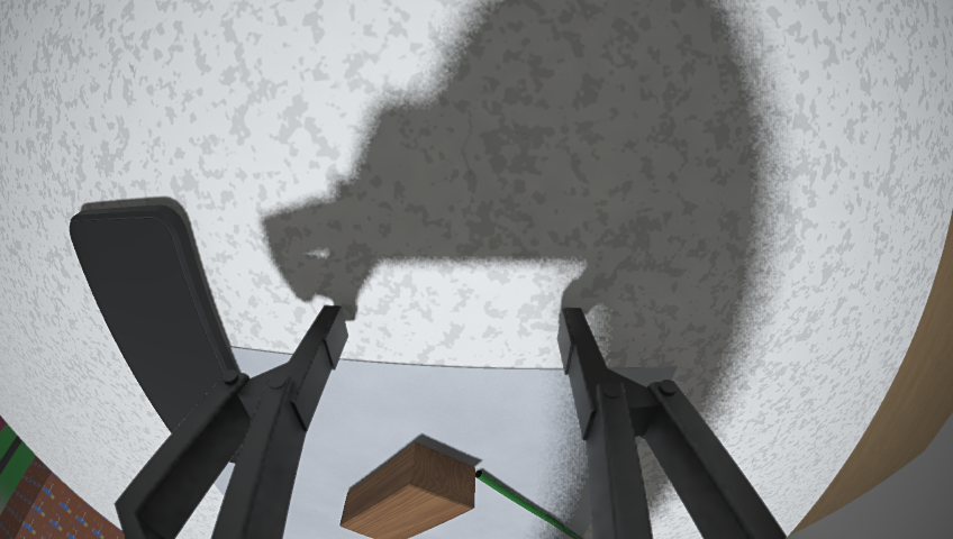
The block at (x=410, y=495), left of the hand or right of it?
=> left
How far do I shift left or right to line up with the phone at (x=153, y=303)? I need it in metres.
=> left by 0.119 m
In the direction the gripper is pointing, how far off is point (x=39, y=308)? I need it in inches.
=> roughly 0.2 in
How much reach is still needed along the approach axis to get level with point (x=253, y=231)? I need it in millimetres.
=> roughly 6 mm
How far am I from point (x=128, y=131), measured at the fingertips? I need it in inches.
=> roughly 5.2 in
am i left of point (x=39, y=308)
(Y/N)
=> N
